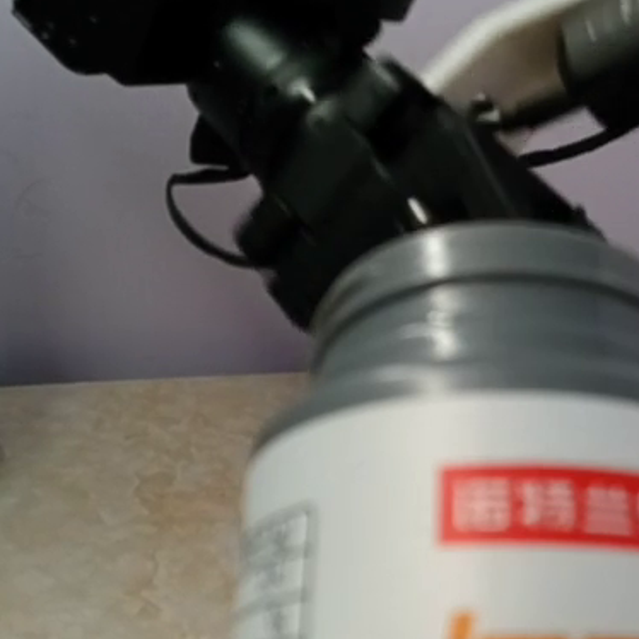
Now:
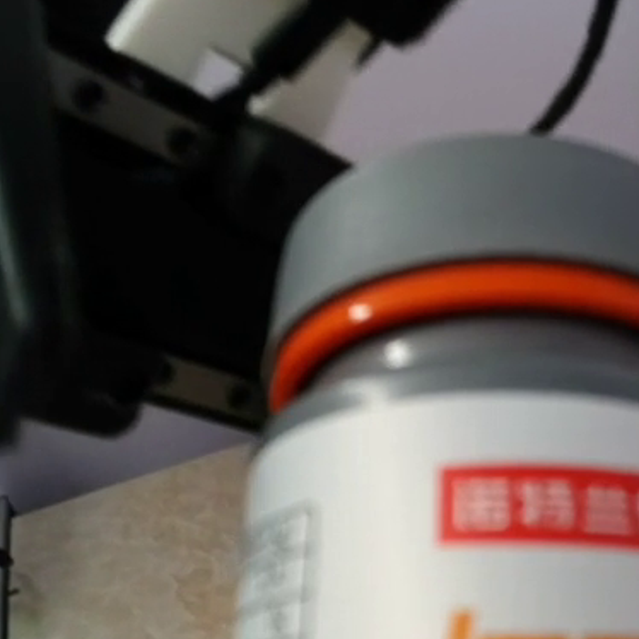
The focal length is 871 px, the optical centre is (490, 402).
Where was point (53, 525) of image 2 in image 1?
[28, 402]
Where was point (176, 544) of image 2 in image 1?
[145, 445]
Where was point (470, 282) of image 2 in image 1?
moved
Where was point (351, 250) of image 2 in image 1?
moved
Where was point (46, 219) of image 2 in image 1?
moved
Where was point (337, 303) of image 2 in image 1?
moved
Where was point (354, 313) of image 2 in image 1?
moved
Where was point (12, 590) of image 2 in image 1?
out of view
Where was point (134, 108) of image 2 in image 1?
out of view
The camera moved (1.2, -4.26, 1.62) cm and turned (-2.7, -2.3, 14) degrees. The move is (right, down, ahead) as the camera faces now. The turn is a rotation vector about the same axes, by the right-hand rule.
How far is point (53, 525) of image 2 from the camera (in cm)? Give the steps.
Same point in image 1: (28, 402)
Lens distortion: too large to triangulate
Depth: about 65.6 cm
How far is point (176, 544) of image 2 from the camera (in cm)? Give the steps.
Same point in image 1: (145, 445)
Lens distortion: too large to triangulate
Depth: about 61.0 cm
